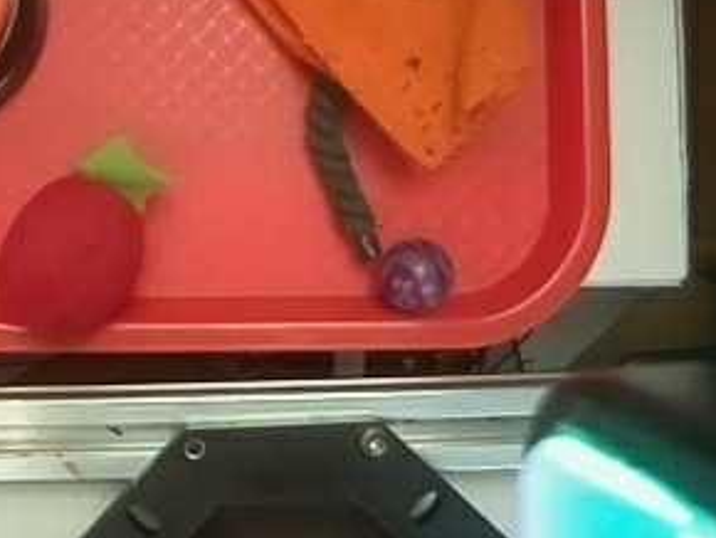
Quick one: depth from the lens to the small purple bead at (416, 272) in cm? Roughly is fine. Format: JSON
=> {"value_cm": 29}
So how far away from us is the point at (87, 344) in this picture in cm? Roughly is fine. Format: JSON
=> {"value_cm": 27}
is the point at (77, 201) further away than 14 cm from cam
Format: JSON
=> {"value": true}
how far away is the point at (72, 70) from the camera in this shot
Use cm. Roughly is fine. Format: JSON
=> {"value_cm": 28}
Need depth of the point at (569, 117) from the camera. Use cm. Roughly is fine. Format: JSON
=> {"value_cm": 31}
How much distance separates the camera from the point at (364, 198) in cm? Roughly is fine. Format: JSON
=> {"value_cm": 29}
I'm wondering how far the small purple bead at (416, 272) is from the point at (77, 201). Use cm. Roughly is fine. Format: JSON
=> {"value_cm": 12}
